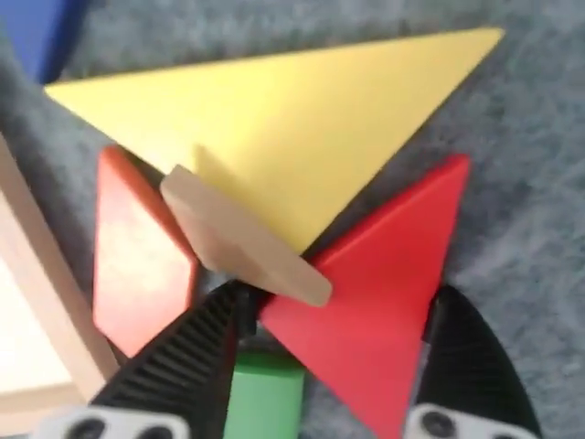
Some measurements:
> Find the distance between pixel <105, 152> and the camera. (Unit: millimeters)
104
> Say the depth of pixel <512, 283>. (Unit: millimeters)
117
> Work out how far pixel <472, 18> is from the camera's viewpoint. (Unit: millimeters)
89
